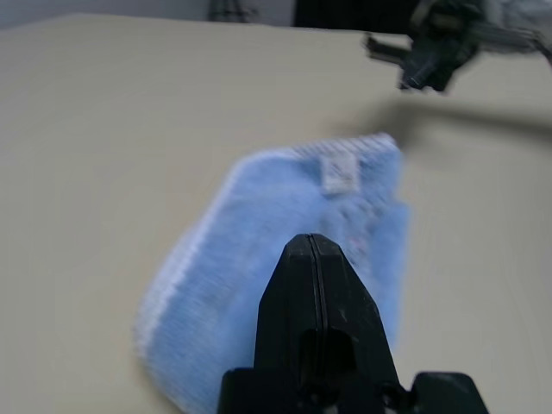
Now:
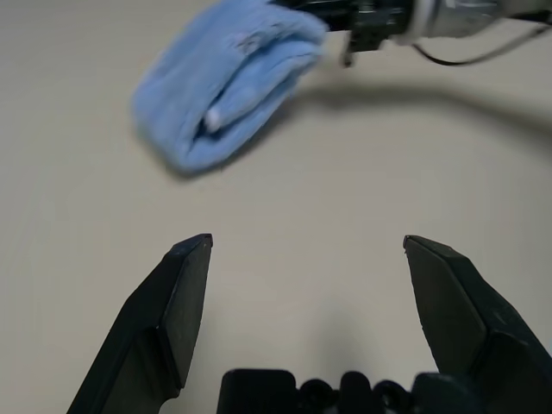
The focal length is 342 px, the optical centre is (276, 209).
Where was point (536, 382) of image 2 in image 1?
on the gripper
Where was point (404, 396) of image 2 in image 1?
on the gripper
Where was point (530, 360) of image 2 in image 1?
on the gripper
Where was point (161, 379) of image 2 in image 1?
on the gripper
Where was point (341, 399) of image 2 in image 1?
on the gripper
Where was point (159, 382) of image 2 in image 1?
on the gripper
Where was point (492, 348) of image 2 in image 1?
on the gripper
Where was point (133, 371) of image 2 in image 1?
on the gripper
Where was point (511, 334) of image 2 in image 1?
on the gripper
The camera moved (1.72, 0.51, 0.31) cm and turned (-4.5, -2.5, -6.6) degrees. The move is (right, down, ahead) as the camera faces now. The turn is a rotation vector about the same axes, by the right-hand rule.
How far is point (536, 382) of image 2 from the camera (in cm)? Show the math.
In image 1: it moves with the camera, so can't triangulate
Depth ≈ 6.4 cm
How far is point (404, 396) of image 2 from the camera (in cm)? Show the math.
In image 1: it moves with the camera, so can't triangulate
Depth ≈ 6.0 cm
